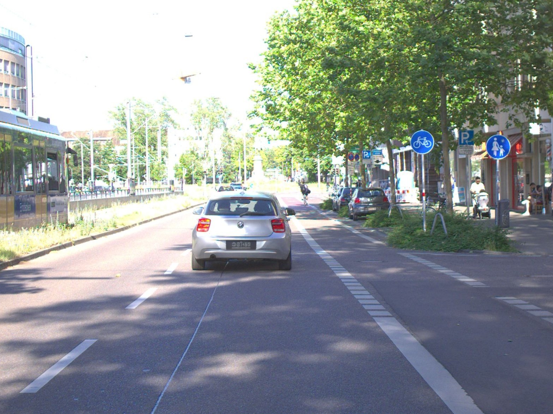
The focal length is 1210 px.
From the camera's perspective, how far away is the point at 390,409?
26.6 ft

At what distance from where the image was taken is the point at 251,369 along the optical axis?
9.92 metres

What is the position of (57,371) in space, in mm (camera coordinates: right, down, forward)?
(-1769, 1322, 9761)

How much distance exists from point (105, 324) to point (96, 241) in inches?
779

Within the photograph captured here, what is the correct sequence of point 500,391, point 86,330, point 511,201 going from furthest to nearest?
1. point 511,201
2. point 86,330
3. point 500,391

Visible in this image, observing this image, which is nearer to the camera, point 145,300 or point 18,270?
point 145,300

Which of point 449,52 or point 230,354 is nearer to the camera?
point 230,354

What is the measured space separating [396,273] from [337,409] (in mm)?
13562

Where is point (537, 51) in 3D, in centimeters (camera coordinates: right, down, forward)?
(708, -420, 3273)

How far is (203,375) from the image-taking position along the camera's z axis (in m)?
9.58

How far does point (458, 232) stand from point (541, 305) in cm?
1486

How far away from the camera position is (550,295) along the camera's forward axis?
1687 cm

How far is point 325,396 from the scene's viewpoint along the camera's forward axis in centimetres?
871

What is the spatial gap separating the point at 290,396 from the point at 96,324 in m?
4.87

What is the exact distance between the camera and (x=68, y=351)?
1089 cm

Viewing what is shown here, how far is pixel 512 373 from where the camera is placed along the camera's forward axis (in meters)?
9.76

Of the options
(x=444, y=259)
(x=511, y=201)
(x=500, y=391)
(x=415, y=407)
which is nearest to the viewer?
(x=415, y=407)

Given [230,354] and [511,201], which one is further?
[511,201]

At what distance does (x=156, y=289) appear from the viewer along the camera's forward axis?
58.2 ft

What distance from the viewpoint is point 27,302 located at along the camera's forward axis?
15616 millimetres

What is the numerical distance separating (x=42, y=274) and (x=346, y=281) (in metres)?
5.41

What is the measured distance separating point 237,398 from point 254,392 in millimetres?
397

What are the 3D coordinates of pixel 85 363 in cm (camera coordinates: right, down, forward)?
(-159, 130, 1008)
